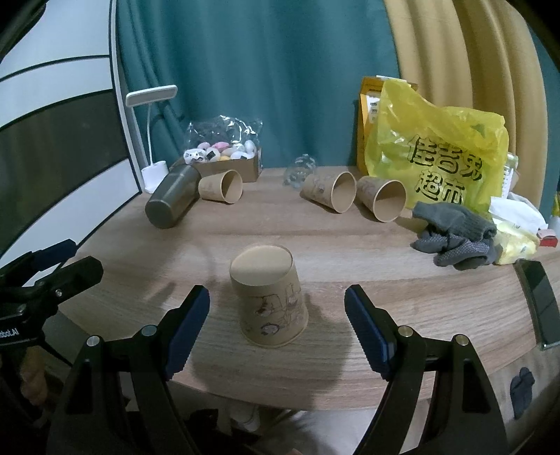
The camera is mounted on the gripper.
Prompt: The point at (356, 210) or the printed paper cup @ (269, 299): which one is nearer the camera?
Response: It looks like the printed paper cup @ (269, 299) is nearer.

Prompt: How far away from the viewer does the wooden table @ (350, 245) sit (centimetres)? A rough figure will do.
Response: It's about 30 centimetres away.

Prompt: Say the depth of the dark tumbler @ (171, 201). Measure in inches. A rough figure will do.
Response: It's about 15 inches away.

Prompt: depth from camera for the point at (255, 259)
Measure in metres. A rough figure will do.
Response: Roughly 0.17 metres from the viewpoint.

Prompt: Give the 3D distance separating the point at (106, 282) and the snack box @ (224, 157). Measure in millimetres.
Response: I'd say 412 millimetres.

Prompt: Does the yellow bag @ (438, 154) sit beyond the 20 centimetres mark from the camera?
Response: yes

